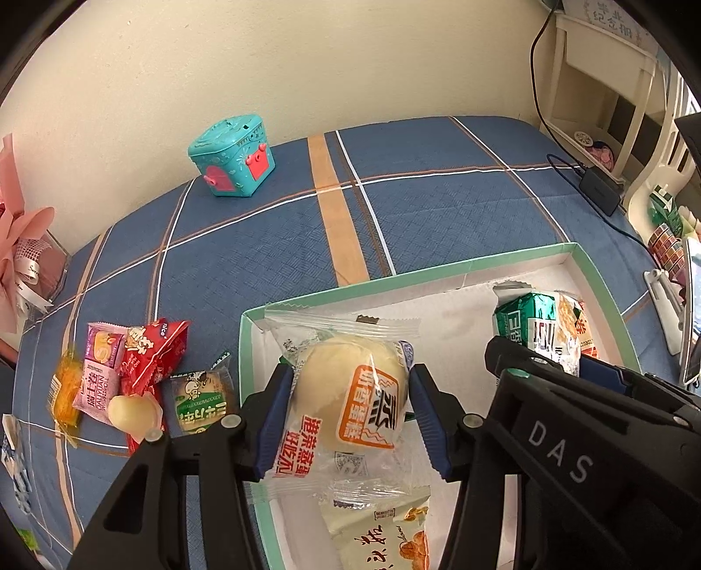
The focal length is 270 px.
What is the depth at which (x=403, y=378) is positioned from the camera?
0.110 metres

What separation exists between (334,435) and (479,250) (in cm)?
20.0

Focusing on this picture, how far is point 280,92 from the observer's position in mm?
310

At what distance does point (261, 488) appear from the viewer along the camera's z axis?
4.99 inches

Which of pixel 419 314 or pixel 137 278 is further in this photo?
pixel 137 278

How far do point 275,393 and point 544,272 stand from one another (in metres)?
0.235

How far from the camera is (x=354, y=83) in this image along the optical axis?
1.042ft

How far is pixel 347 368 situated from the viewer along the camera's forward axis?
3.93 inches

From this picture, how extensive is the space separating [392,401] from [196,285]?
22.2 cm

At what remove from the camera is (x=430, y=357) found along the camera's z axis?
0.178m

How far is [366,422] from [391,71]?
465mm

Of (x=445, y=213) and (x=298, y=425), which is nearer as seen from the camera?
(x=298, y=425)

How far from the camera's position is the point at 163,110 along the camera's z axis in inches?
10.47

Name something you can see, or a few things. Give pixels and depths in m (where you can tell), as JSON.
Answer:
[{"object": "pale peach-print pack", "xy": [380, 530], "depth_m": 0.112}, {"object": "green-rimmed white box", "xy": [394, 279], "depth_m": 0.183}, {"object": "red pack", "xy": [154, 350], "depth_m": 0.163}, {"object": "pale jelly cup", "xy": [131, 410], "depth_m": 0.143}, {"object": "clear-wrapped steamed cake", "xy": [351, 408]}, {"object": "green pack", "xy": [200, 401], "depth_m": 0.163}]

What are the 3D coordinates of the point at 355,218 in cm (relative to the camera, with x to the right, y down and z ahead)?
(0.6, -7.8, 24.6)

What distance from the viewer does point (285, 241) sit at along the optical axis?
0.800 feet

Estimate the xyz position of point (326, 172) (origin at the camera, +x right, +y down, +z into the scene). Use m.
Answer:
(-0.028, -0.152, 0.292)
